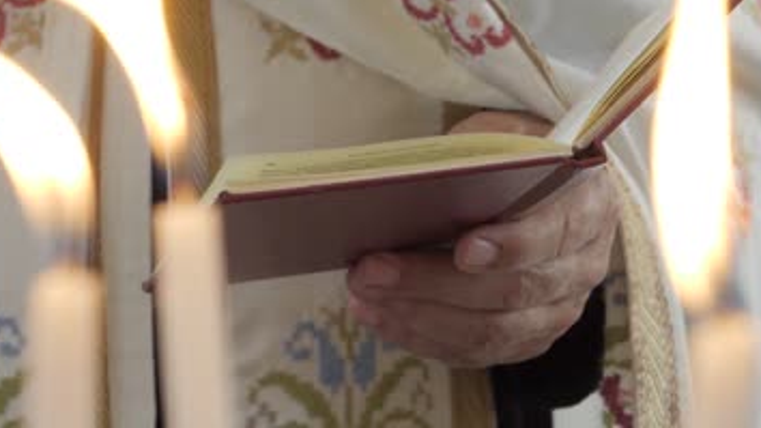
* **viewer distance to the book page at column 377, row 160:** 0.673 m.
